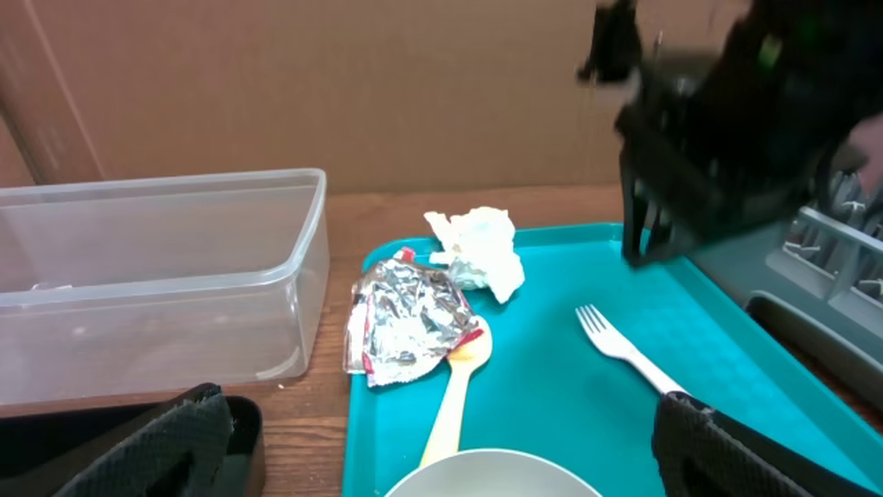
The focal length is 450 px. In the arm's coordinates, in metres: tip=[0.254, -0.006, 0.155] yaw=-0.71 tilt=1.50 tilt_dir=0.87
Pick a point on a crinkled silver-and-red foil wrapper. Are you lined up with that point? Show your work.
Crinkled silver-and-red foil wrapper: pixel (411, 322)
Where the gripper would land if it went straight down: below the image
Gap right in the image ≈ -0.026 m
Gap up in the image ≈ 0.182 m
Image right, in the arm's axes = (cos(yaw), sin(yaw)) = (cos(-0.71), sin(-0.71)) = (0.758, -0.652)
Image up, in the arm's axes = (-sin(yaw), cos(yaw)) = (0.652, 0.758)
Move = gap right · image right + gap up · image up = -0.026 · (0.758, -0.652) + 0.182 · (0.652, 0.758) = (0.099, 0.155) m
New position = tip + move = (0.254, -0.006) + (0.099, 0.155) = (0.353, 0.149) m
Distance to move = √(0.099² + 0.155²) = 0.184 m
Lined up (within 0.02 m)? 0.184 ≥ 0.02, so no
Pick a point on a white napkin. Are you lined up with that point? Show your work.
White napkin: pixel (476, 236)
Where the gripper would land if it went straight down: below the image
Gap right in the image ≈ 0.025 m
Gap up in the image ≈ 0.275 m
Image right, in the arm's axes = (cos(yaw), sin(yaw)) = (cos(-0.71), sin(-0.71)) = (0.758, -0.652)
Image up, in the arm's axes = (-sin(yaw), cos(yaw)) = (0.652, 0.758)
Move = gap right · image right + gap up · image up = 0.025 · (0.758, -0.652) + 0.275 · (0.652, 0.758) = (0.198, 0.192) m
New position = tip + move = (0.254, -0.006) + (0.198, 0.192) = (0.452, 0.186) m
Distance to move = √(0.198² + 0.192²) = 0.276 m
Lined up (within 0.02 m)? 0.276 ≥ 0.02, so no
